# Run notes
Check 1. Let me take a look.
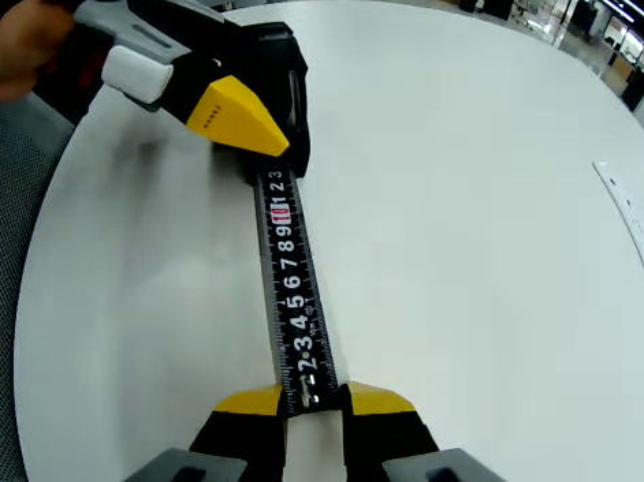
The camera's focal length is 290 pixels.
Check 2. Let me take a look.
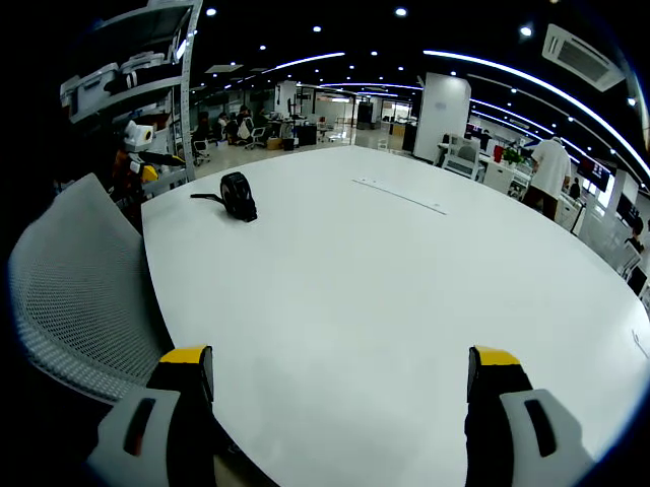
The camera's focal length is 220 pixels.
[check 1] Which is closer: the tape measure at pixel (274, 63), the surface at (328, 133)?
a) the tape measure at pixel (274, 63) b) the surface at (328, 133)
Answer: a)
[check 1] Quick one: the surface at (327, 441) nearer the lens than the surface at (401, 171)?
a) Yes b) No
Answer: a)
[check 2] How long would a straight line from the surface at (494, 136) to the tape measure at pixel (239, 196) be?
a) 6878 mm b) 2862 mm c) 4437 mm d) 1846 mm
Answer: a)
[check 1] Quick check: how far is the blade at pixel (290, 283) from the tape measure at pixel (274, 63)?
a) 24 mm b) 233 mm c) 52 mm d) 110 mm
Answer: d)
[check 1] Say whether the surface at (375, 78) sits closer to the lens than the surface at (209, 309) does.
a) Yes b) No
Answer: b)
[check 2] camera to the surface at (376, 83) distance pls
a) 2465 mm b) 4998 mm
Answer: b)
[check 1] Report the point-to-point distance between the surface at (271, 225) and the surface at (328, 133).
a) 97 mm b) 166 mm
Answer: a)
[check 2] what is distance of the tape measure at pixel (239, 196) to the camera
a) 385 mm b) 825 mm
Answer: a)
